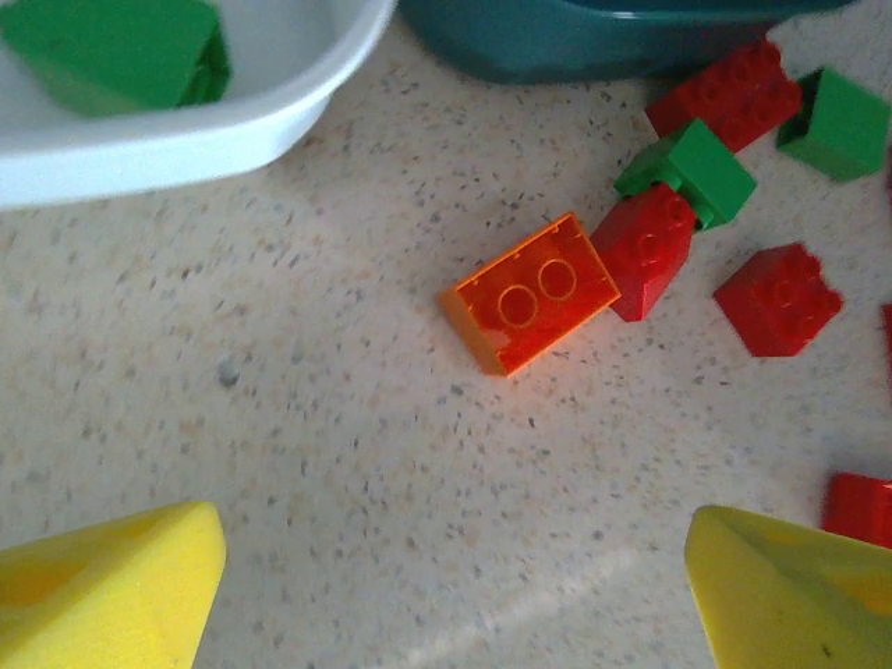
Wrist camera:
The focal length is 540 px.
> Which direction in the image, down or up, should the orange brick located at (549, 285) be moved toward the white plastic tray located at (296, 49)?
Up
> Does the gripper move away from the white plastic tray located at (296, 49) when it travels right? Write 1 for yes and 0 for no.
1
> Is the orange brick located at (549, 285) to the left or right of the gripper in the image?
Right
